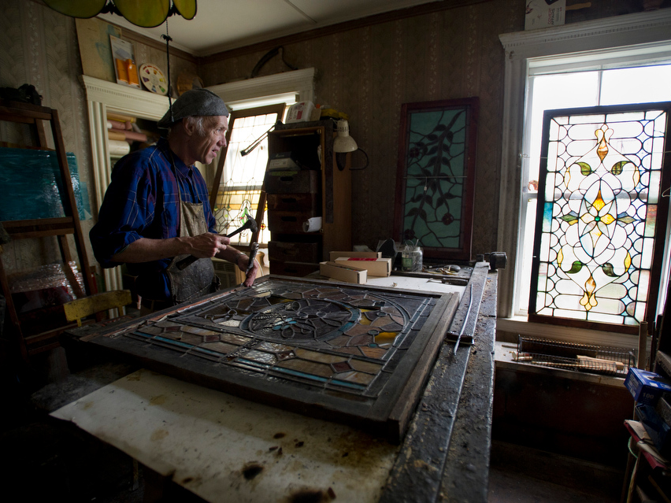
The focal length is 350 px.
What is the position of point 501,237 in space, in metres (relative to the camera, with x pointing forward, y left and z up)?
(2.97, -1.42, 0.12)

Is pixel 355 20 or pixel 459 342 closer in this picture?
pixel 459 342

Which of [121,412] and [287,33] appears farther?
[287,33]

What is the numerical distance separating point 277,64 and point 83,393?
3.82 meters

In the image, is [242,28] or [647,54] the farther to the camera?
[242,28]

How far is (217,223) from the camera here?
418cm

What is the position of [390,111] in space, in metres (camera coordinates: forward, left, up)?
(3.30, -0.52, 1.31)

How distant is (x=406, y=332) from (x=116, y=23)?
4.19m

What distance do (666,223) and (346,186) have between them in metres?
2.45

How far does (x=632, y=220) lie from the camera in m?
2.52

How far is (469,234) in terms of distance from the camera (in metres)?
2.86

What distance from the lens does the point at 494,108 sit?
2.90 meters

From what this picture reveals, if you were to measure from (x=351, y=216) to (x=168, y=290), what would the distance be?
208 cm

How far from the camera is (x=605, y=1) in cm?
250

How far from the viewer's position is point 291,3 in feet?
10.6

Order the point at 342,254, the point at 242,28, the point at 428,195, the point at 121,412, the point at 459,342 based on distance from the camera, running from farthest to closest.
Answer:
the point at 242,28
the point at 428,195
the point at 342,254
the point at 459,342
the point at 121,412

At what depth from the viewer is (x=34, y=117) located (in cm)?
289

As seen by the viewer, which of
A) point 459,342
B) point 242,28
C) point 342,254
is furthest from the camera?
point 242,28

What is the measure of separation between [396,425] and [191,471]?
1.30 feet

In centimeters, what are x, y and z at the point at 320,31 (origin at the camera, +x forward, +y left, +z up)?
(356, 15, 222)

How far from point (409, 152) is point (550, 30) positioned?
4.46ft

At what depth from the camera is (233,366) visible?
95 cm

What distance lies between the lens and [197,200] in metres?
1.99
